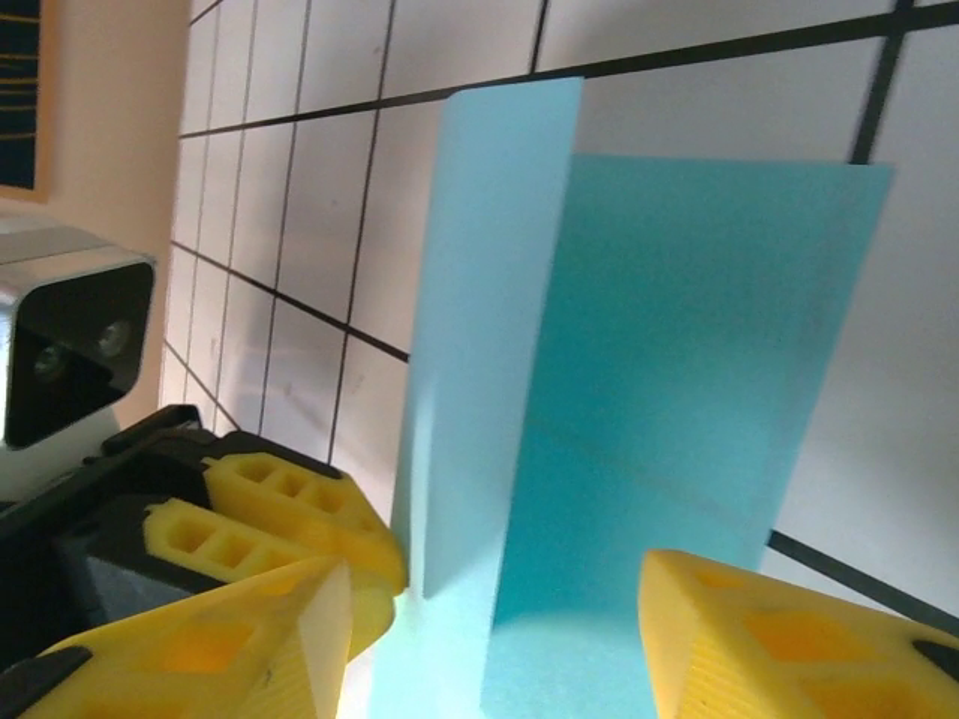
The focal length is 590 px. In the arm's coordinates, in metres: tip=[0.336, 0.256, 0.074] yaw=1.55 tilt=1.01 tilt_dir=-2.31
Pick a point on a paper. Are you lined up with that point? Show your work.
Paper: pixel (690, 390)
Spot straight below the gripper: (708, 537)
Offset right in the picture ≈ -0.002 m
Offset up in the picture ≈ 0.033 m
Picture right, in the arm's axes = (cos(yaw), sin(yaw)) = (cos(1.55), sin(1.55)) = (0.021, 1.000)
Picture up, in the arm's axes = (-sin(yaw), cos(yaw)) = (-1.000, 0.021)
Move = offset right × picture right + offset up × picture up = -0.002 × (0.021, 1.000) + 0.033 × (-1.000, 0.021) = (-0.033, -0.001) m
Target = tip + move = (0.336, 0.256) + (-0.033, -0.001) = (0.303, 0.255) m
Length of the move = √((-0.033)² + (-0.001)²) = 0.033 m
Lined up (within 0.02 m)? 0.033 ≥ 0.02, so no
